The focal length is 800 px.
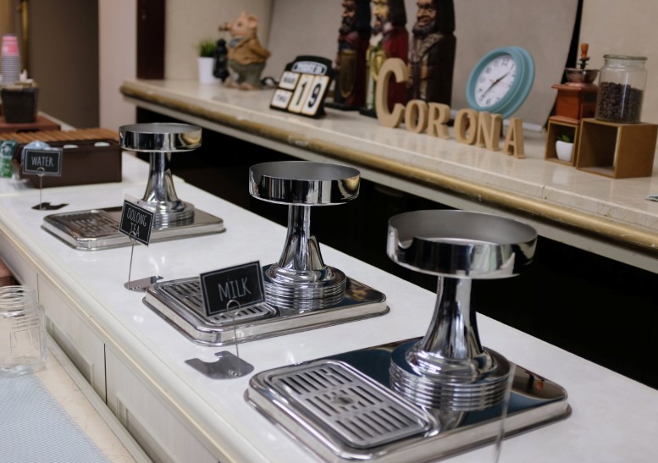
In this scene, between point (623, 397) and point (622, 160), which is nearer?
point (623, 397)

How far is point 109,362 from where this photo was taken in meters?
1.27

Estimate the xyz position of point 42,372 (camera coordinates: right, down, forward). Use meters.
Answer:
(-0.49, 0.24, 1.37)

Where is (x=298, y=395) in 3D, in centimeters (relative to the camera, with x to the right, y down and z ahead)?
(-4, 20, 95)

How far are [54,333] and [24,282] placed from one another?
0.68ft

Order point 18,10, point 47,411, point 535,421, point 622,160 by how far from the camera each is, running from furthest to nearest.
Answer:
point 18,10 > point 622,160 > point 47,411 > point 535,421

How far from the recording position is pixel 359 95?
3.42 metres

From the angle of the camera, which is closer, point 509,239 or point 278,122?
point 509,239

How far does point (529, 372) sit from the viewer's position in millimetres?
1057

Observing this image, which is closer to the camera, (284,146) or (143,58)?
(284,146)

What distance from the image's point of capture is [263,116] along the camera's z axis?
320 cm

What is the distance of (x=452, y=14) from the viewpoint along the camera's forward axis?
2.86 metres

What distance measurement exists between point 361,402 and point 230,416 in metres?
0.16

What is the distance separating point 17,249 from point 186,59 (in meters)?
3.04

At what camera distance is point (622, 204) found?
185 cm

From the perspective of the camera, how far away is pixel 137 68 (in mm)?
4374

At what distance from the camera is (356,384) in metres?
0.99

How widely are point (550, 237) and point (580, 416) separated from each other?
1063mm

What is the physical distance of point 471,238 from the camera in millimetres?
1079

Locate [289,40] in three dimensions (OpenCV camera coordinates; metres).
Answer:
(-0.22, -1.08, 4.49)

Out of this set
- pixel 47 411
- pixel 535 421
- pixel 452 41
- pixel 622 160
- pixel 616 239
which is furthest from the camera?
pixel 452 41

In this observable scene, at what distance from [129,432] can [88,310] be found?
0.72 feet

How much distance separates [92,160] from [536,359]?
4.77 feet
